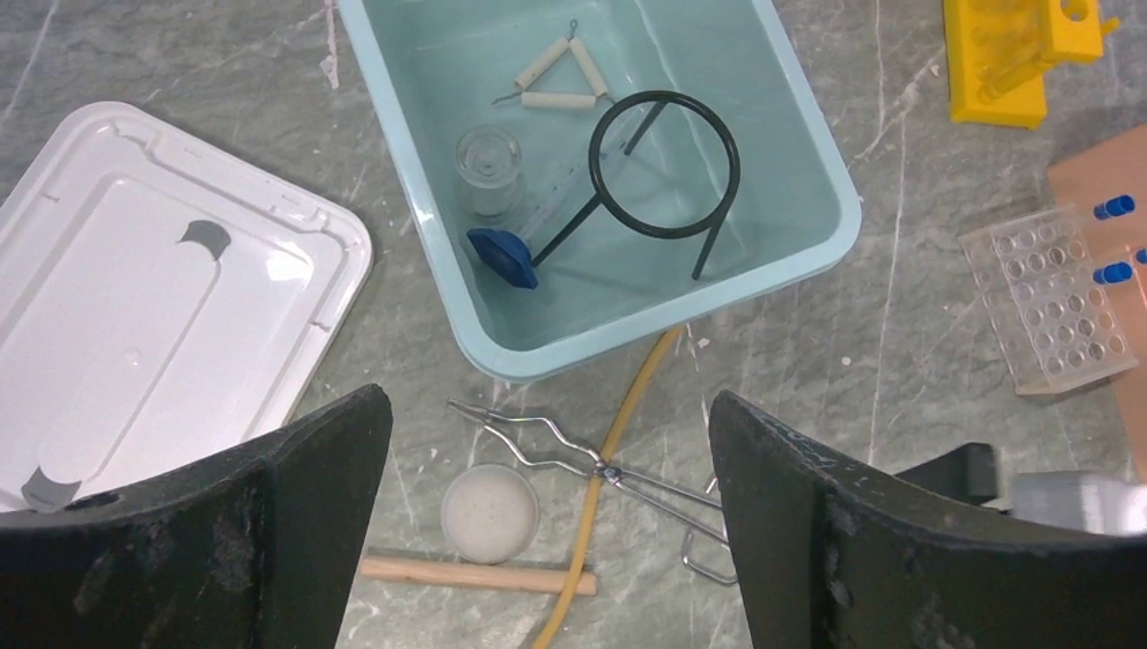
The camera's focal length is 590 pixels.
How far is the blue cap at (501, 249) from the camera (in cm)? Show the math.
True size ≈ 5.2 cm
Endpoints: (480, 229), (538, 286)
Size in the image = √((538 − 480)² + (286 − 229)²) = 81 px
Depth = focal length × true size / size in the image = 590 × 5.2 / 81 = 37.9 cm
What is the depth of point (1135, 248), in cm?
41.7
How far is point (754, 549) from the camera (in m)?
0.11
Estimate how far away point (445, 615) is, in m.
0.38
